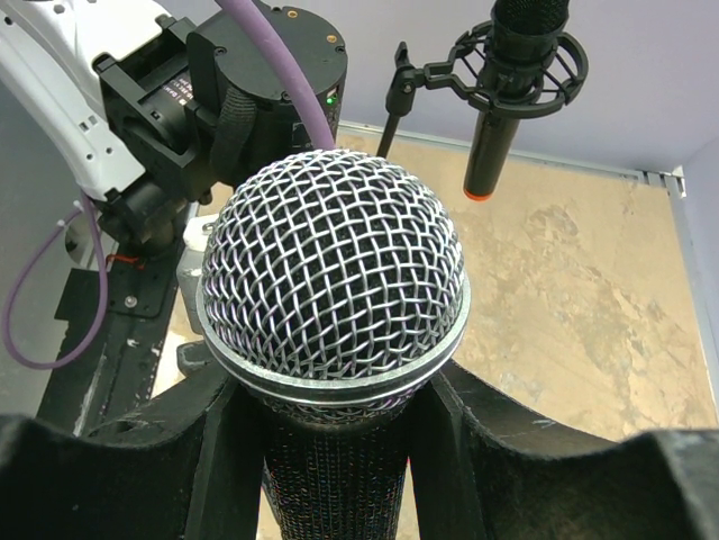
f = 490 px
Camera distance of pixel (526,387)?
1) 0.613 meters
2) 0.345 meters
1
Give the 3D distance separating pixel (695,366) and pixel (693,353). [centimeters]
1.7 centimeters
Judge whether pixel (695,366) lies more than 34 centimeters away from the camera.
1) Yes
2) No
1
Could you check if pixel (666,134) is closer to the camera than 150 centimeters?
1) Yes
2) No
1
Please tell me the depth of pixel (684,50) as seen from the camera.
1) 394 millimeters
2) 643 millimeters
2
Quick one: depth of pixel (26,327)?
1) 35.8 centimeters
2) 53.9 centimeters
2
